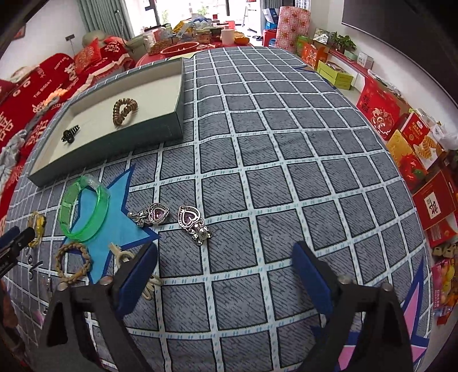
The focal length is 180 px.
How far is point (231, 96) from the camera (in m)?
0.216
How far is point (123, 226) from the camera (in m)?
0.137
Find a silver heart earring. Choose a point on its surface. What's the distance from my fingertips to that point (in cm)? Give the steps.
Where the fingertips would meet: pixel (225, 244), depth ≈ 12.9 cm
Silver heart earring: pixel (189, 220), depth ≈ 13.4 cm
Ahead = object depth − fingertip depth = 13.4 − 12.9 = 0.5 cm
Right of the fingertips ≈ -2.8 cm
Down from the fingertips ≈ -1.7 cm
Total distance = √(ahead² + right² + down²) = √(0.5² + (-2.8)² + (-1.7)²) = 3.3 cm
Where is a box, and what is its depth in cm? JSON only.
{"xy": [329, 70], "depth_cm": 117.0}
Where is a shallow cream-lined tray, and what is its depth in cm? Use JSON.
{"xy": [156, 87], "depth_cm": 25.5}
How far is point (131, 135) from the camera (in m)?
0.160
